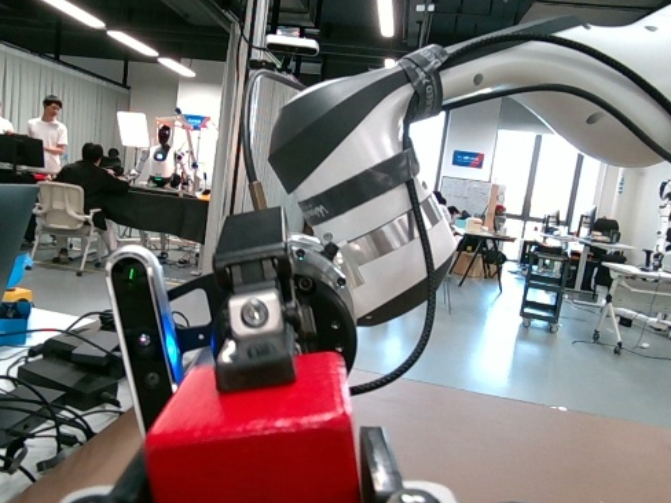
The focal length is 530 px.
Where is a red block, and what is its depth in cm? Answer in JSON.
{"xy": [250, 469], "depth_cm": 12.6}
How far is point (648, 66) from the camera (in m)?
0.420
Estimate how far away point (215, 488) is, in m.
0.126
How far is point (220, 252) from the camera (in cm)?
17.4
